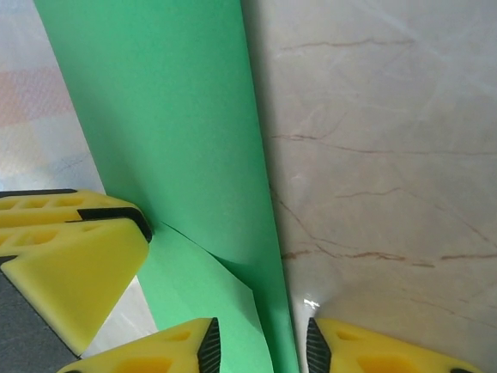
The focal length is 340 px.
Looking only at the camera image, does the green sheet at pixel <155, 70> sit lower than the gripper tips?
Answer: No.
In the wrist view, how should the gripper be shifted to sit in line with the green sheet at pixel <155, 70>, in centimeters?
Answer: To aim the arm at the green sheet at pixel <155, 70>, jog it 2.8 cm to the left and 6.6 cm up.
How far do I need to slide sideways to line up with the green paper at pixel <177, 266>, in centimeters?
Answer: Relative to the jaws, the side-to-side position of the green paper at pixel <177, 266> is 3.2 cm to the left.
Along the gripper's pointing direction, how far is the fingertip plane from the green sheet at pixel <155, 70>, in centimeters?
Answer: The forward offset of the green sheet at pixel <155, 70> from the gripper's fingertips along the gripper's pointing direction is 2.7 cm.
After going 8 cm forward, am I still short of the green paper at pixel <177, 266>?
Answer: no
